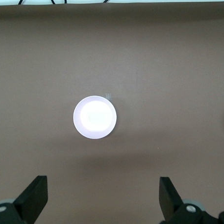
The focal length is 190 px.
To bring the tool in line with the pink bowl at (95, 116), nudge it left.
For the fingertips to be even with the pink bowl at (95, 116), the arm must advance 40.5 centimetres.
